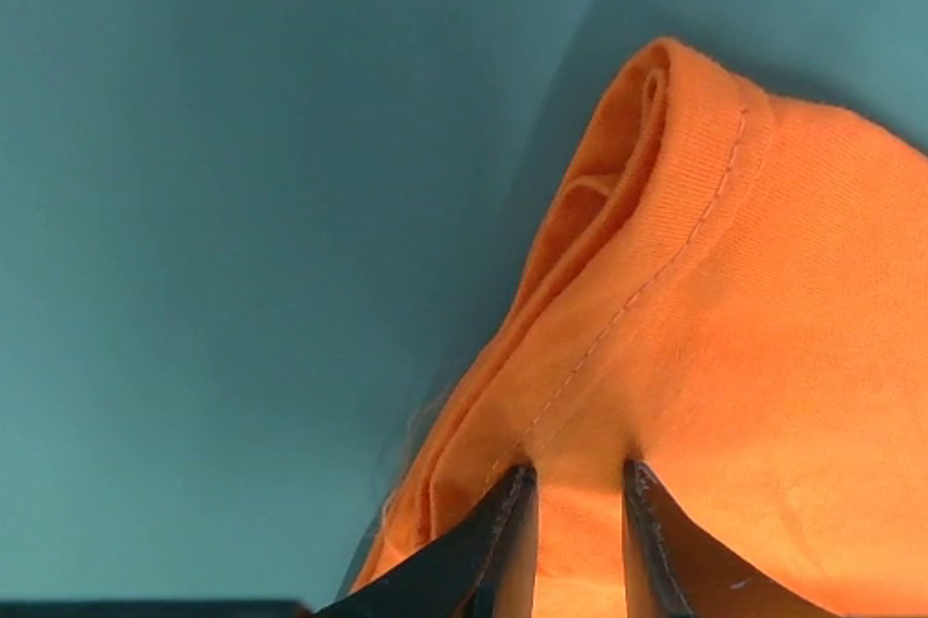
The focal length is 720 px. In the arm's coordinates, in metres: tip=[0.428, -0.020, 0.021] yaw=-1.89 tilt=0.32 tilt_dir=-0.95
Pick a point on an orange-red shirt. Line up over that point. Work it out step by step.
Orange-red shirt: pixel (858, 349)
Where the gripper would land: (576, 479)
Error right in the image ≈ 0.057 m
Error up in the image ≈ 0.025 m
Image right, in the arm's axes = (cos(yaw), sin(yaw)) = (cos(-1.89), sin(-1.89)) = (-0.314, -0.949)
Image up, in the arm's axes = (-sin(yaw), cos(yaw)) = (0.949, -0.314)
Move = error right × image right + error up × image up = 0.057 × (-0.314, -0.949) + 0.025 × (0.949, -0.314) = (0.006, -0.062) m
New position = tip + move = (0.428, -0.020) + (0.006, -0.062) = (0.434, -0.082) m
Length of the move = √(0.006² + (-0.062)²) = 0.062 m
Lined up to begin with (within 0.02 m)? 0.062 ≥ 0.02, so no
